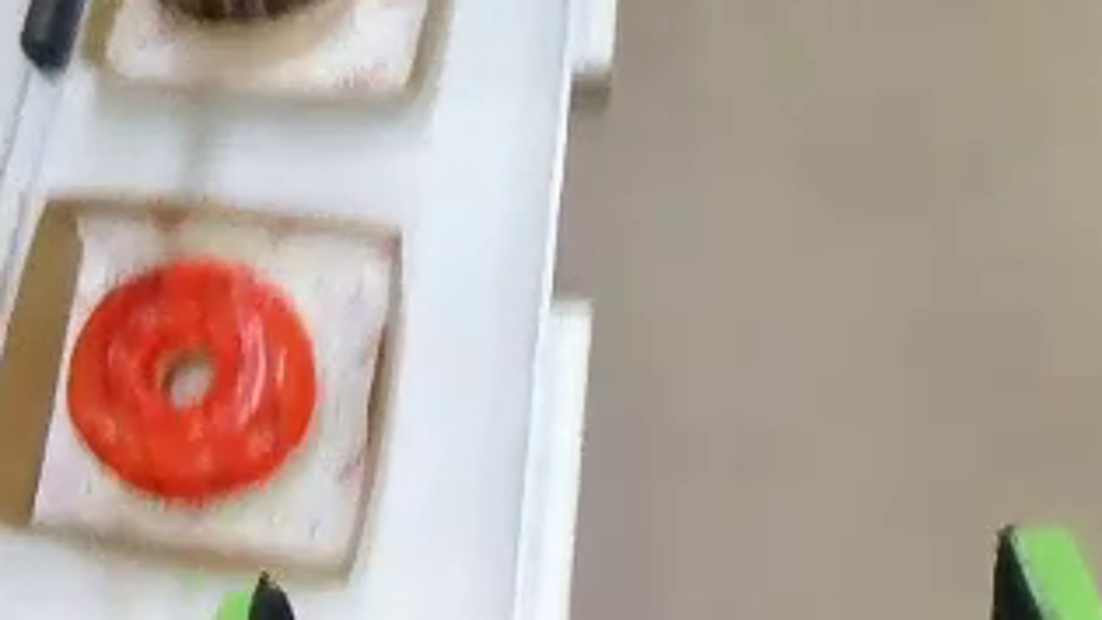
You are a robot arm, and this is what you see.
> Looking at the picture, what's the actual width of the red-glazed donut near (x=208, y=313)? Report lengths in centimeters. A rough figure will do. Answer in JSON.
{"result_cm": 9}
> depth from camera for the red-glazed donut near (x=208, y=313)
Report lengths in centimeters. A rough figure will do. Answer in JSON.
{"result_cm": 44}
